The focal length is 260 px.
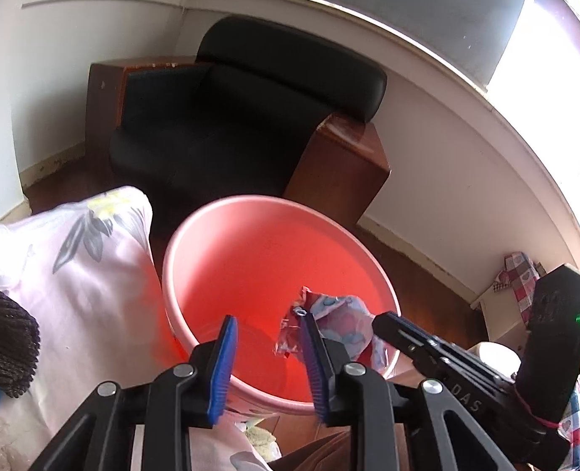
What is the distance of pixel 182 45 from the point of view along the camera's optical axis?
110.6 cm

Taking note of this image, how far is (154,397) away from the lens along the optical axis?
0.055 m

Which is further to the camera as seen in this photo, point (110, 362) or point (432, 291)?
point (432, 291)

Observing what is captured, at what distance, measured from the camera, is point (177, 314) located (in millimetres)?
145

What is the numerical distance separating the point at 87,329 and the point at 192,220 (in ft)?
0.418

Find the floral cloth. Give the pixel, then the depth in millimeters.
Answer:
(96,275), 168 millimeters

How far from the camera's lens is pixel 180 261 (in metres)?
0.197

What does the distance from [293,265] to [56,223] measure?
0.281m

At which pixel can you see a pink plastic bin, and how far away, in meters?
(273, 224), 0.304 meters

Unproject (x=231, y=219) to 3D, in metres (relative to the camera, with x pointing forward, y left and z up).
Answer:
(0.268, 0.061, 0.017)

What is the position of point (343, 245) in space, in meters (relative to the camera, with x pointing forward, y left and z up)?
(0.302, -0.064, -0.012)

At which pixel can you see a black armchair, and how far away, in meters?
(256, 111), 0.909 meters

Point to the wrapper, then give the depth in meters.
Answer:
[336, 321], 0.175 meters

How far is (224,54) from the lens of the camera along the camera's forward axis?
2.865 feet

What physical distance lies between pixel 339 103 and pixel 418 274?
100.5 centimetres

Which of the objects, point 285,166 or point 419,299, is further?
point 419,299

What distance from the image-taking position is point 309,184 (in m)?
0.557

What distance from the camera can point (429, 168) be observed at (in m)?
1.109

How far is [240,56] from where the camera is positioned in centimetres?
87.5

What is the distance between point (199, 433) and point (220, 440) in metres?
0.014
